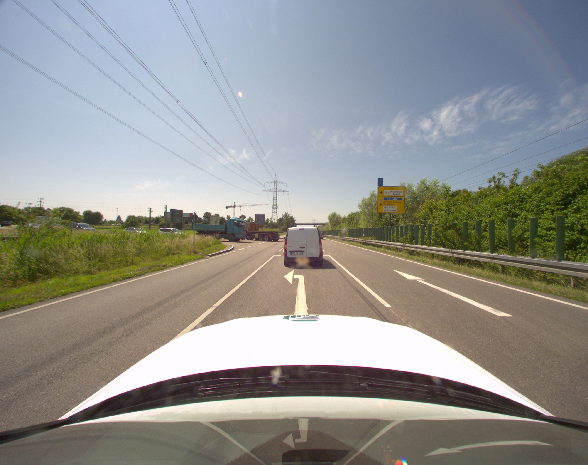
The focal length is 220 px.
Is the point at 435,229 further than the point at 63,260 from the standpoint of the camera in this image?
Yes

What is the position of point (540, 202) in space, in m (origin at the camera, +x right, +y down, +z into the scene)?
(9.88, -1.15, 8.98)

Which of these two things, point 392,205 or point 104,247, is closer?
point 104,247

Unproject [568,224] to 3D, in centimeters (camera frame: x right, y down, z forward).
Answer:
(934, -23, 761)

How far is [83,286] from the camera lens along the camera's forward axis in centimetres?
611

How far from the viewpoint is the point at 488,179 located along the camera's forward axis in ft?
42.1

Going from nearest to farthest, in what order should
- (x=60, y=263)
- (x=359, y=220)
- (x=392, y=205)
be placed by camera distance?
(x=60, y=263) → (x=392, y=205) → (x=359, y=220)

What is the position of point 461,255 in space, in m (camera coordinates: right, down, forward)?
(6.77, 1.00, 9.15)

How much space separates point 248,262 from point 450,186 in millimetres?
18417

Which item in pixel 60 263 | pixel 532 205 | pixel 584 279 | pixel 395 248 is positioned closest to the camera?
pixel 584 279

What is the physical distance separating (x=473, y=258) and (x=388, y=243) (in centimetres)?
832

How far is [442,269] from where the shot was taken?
8.61 metres

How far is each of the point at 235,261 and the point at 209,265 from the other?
1745mm

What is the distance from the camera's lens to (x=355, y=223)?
124 ft

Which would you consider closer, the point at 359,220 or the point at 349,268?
the point at 349,268

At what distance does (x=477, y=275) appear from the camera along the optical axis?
755 centimetres

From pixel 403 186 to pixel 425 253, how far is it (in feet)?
33.0

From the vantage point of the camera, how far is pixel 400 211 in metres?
20.5

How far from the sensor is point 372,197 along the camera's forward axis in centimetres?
2984

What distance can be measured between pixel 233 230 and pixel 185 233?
11.2 meters

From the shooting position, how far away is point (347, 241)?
31.8 m

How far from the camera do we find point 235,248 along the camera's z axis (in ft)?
69.9

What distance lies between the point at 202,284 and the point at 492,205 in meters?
14.1
